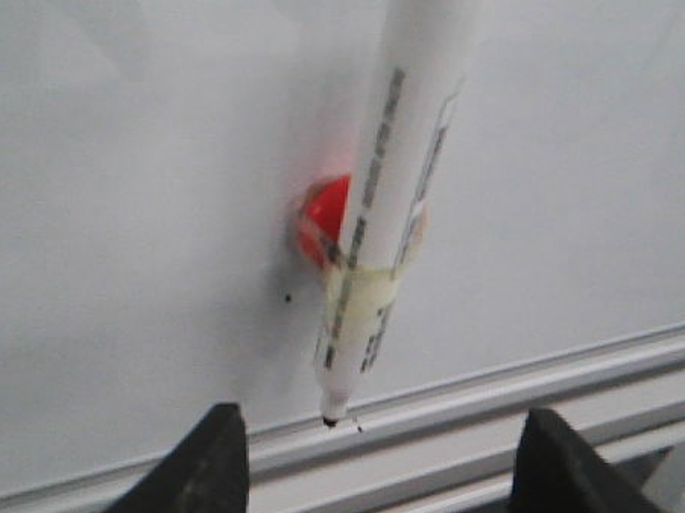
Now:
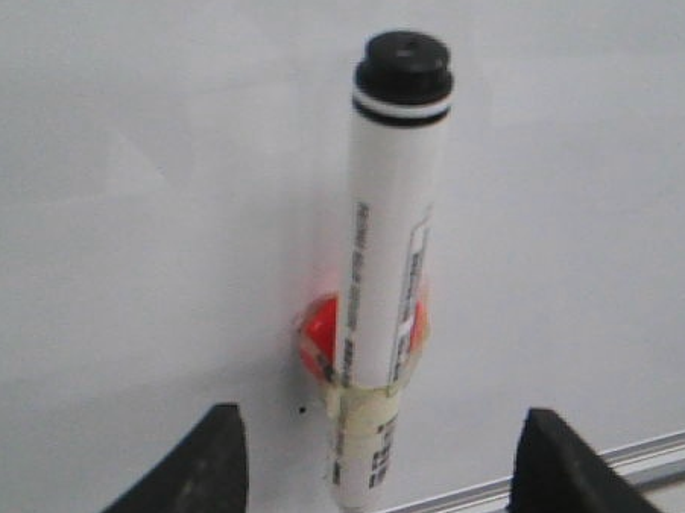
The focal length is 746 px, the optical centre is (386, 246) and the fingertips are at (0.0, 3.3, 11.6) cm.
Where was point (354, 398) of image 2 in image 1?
[359, 279]
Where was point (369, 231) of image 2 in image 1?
[401, 101]
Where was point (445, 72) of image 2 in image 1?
out of view
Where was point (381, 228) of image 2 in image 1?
[415, 98]
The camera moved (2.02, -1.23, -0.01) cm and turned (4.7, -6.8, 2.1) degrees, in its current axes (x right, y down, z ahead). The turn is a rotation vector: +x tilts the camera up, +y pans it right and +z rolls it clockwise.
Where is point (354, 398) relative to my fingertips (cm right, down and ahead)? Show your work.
Same point in image 1: (359, 279)
Lens distortion: small
With the camera's turn undone = (359, 279) rotated by (-4.7, 6.8, -2.1) degrees = (450, 340)
Disparity in x = 450 - 354 = 96 px
Pixels from centre = 450 - 386 = 64 px
Depth = (focal length × move right - pixels from centre × move ahead) / disparity = (746 × 2.02 - 64 × (-0.01)) / 96 = (1506.92 - (-0.64)) / 96 = 1507.56 / 96 = 15.7 cm
Right of the camera = (x - centre x) × depth / focal length = (354 - 386) × 15.7 / 746 = -0.7 cm
Down from the camera = (y - centre y) × depth / focal length = (398 - 246) × 15.7 / 746 = 3.2 cm
Offset = (right, down, depth) - fingertips = (-0.7, 3.2, 15.7) - (0.0, 3.3, 11.6) = (-0.7, -0.1, 4.1) cm
Between the fingers? no
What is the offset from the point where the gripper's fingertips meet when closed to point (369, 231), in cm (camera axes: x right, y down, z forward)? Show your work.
Same point in image 1: (401, 101)
Lens distortion: small
With the camera's turn undone = (401, 101) rotated by (-4.7, 6.8, -2.1) degrees = (485, 161)
Disparity in x = 485 - 369 = 116 px
Pixels from centre = 485 - 386 = 99 px
Depth = (focal length × move right - pixels from centre × move ahead) / disparity = (746 × 2.02 - 99 × (-0.01)) / 116 = (1506.92 - (-0.99)) / 116 = 1507.91 / 116 = 13.0 cm
Right of the camera = (x - centre x) × depth / focal length = (369 - 386) × 13.0 / 746 = -0.3 cm
Down from the camera = (y - centre y) × depth / focal length = (231 - 246) × 13.0 / 746 = -0.3 cm
Offset = (right, down, depth) - fingertips = (-0.3, -0.3, 13.0) - (0.0, 3.3, 11.6) = (-0.3, -3.6, 1.4) cm
Between the fingers? no
